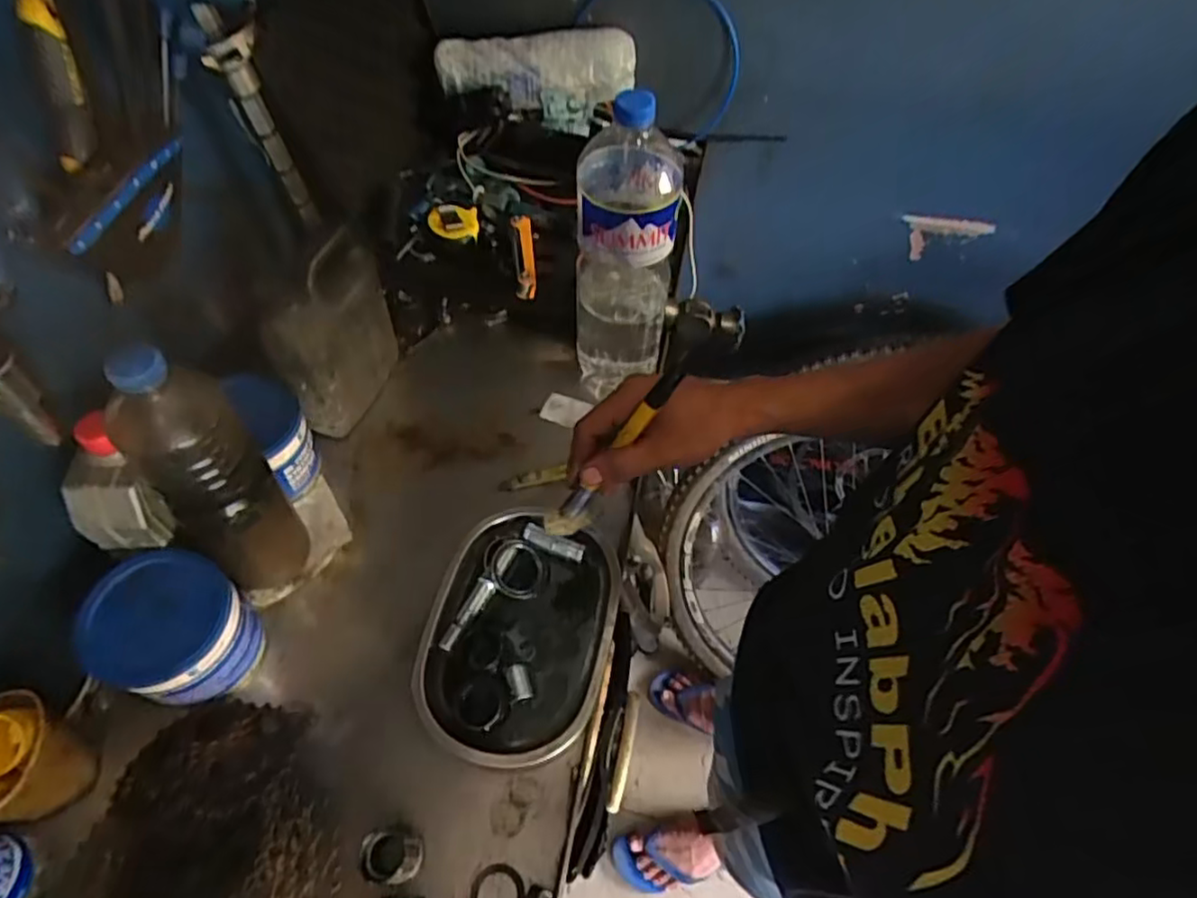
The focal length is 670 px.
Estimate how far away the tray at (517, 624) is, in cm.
57.9
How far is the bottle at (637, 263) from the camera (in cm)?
63.2
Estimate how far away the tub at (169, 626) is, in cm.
52.7
